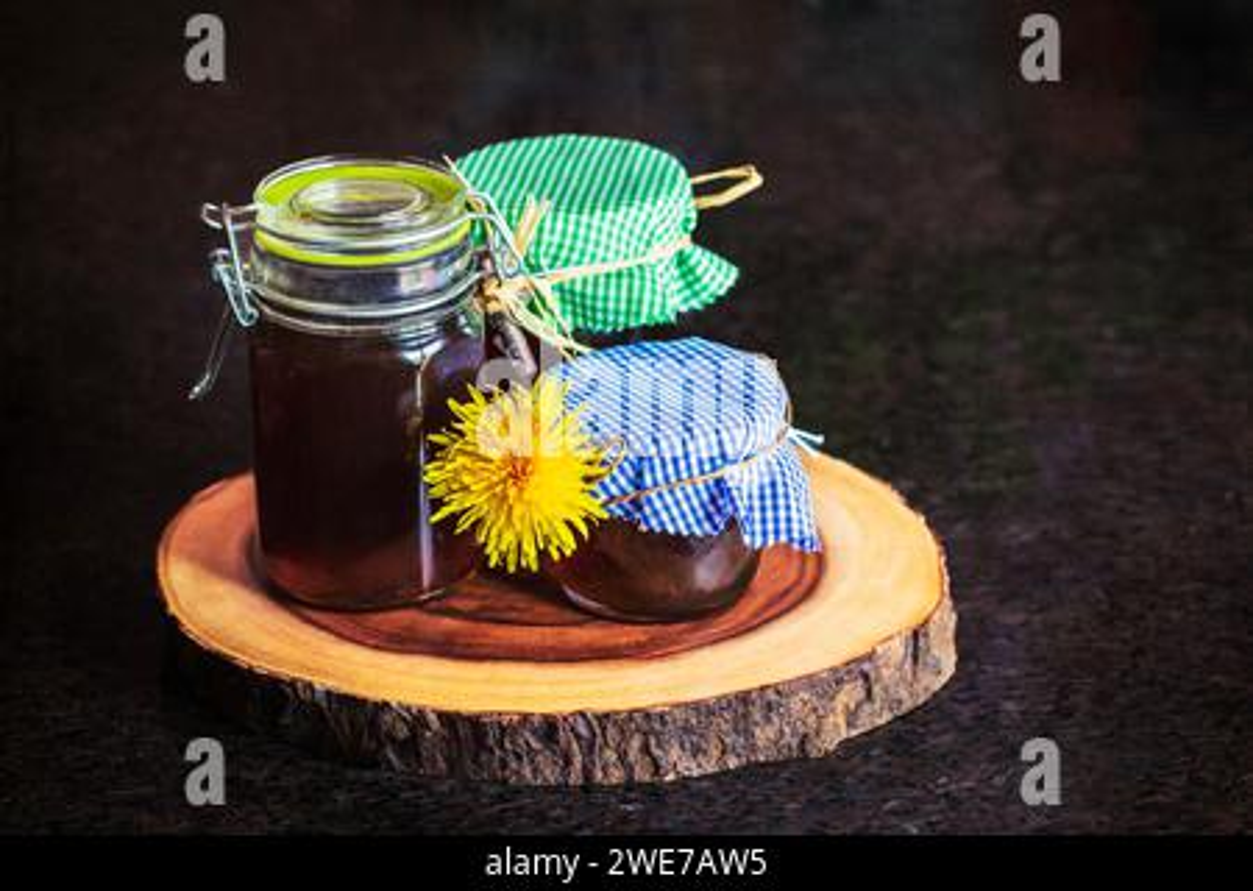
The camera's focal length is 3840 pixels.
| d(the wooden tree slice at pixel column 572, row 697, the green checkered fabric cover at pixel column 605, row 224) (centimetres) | 12.6 |
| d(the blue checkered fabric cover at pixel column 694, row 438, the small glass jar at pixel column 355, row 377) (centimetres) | 8.3 |
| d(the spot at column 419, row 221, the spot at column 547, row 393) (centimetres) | 5.2 |
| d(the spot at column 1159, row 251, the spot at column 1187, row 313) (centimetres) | 5.0 |
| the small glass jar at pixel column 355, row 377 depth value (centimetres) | 92.1 |
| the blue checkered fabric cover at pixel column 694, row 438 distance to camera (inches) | 36.4 |
